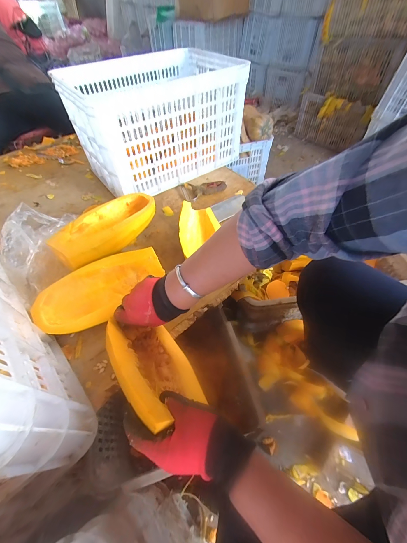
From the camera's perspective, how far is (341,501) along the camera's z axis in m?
0.576

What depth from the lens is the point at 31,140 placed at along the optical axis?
3.938 ft

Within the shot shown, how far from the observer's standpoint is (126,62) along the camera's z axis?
0.766 metres

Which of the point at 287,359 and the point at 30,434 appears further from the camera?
the point at 287,359

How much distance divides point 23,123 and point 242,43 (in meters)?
1.994

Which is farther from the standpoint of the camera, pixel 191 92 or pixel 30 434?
pixel 191 92

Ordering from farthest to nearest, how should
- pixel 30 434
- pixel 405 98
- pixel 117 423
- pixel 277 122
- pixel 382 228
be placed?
pixel 277 122 > pixel 405 98 > pixel 117 423 > pixel 30 434 > pixel 382 228

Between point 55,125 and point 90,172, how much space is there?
2.521 feet

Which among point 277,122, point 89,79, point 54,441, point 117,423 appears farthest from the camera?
point 277,122

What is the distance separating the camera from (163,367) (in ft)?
1.251

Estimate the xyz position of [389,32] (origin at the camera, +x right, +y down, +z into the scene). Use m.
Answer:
(0.983, -1.267, 1.194)

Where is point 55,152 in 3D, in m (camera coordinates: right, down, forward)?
(-0.631, -0.508, 0.962)

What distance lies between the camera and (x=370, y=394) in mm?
246

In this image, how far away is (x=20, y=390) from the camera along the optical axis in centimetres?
24.7

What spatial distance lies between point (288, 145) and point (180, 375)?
1909 millimetres

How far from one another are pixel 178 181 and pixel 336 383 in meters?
0.814

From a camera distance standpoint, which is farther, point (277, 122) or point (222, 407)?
point (277, 122)

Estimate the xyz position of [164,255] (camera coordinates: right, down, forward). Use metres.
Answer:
(-0.107, -0.044, 0.626)

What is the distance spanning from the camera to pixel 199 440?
0.260 meters

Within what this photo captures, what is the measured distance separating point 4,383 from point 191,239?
0.445 meters

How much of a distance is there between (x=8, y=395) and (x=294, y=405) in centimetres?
71.6

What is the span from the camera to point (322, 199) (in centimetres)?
21.1

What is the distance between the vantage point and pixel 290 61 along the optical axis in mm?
1900
